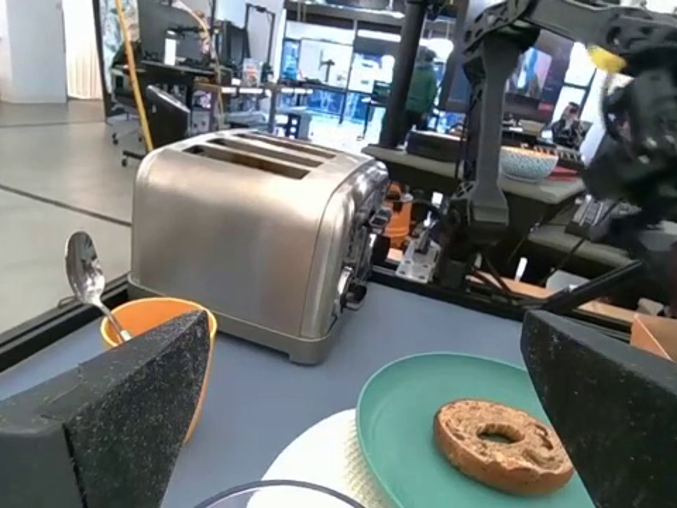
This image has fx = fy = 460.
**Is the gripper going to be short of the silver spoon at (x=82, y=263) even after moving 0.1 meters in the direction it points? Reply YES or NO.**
YES

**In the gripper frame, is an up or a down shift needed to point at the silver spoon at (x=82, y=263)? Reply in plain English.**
Move down.

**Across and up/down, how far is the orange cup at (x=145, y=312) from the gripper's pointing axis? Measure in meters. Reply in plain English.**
You'd move 0.156 meters to the left and 0.107 meters down.

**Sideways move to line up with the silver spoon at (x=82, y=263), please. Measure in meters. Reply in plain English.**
Best guess: 0.180 meters to the left.

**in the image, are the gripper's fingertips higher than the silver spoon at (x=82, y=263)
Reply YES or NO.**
NO.

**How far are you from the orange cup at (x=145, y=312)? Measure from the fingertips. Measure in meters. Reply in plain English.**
Around 0.294 meters, I'd say.

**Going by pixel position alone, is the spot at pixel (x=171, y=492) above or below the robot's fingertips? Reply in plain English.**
The spot at pixel (x=171, y=492) appears below the robot's fingertips in the image.

